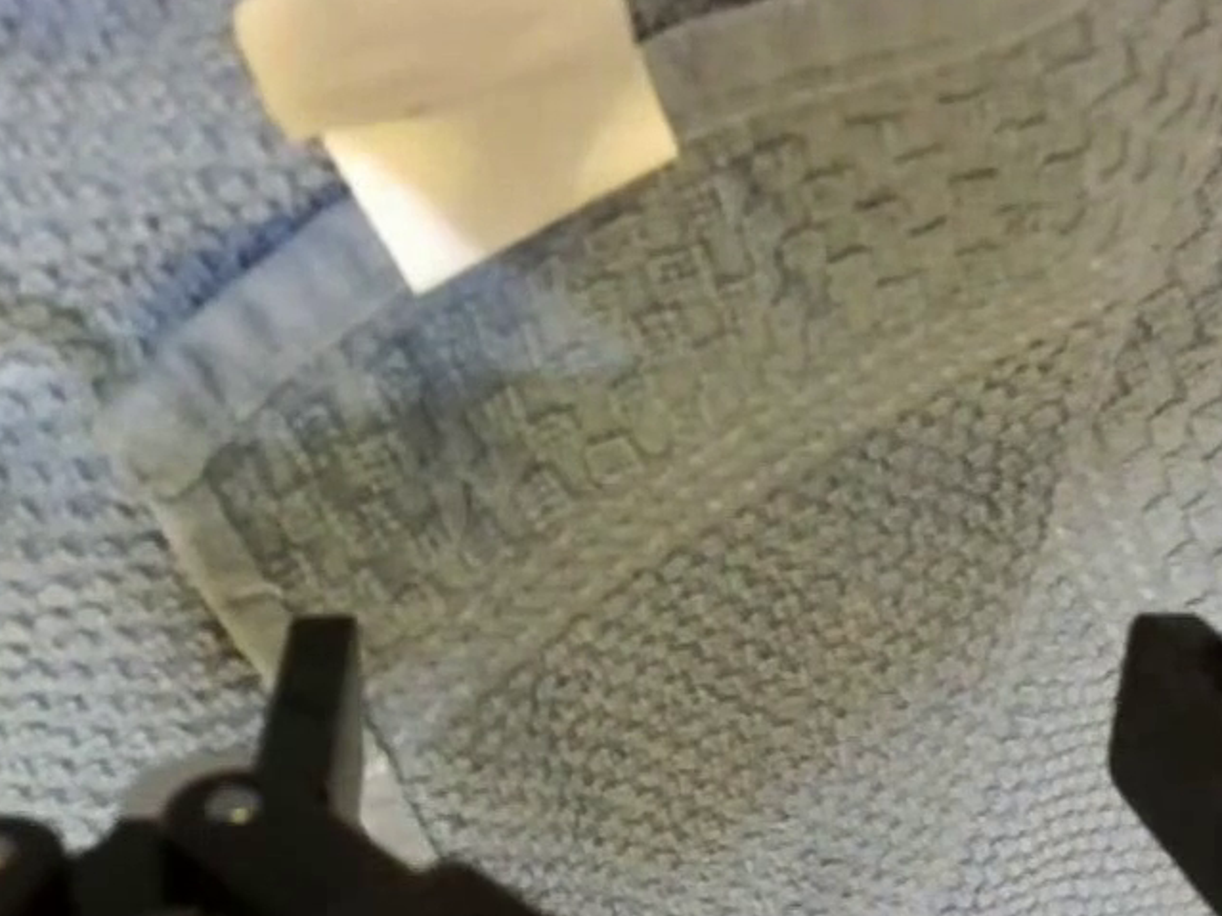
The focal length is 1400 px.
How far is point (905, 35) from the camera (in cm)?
15.9
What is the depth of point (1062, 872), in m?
0.249
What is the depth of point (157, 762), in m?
0.183
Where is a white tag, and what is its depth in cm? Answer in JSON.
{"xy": [442, 54], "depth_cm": 13.8}
